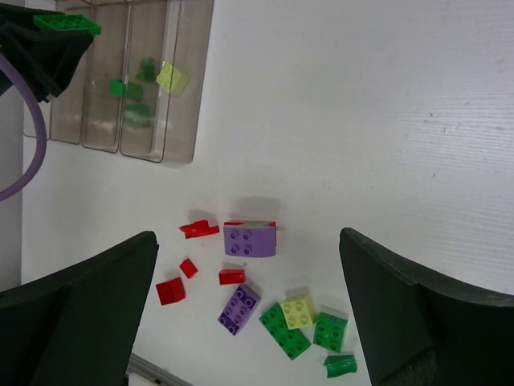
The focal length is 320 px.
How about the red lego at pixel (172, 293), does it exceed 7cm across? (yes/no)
No

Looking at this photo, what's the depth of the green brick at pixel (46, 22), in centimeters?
34.5

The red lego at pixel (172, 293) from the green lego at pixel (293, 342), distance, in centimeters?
18.0

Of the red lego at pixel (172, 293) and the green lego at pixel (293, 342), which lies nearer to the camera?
green lego

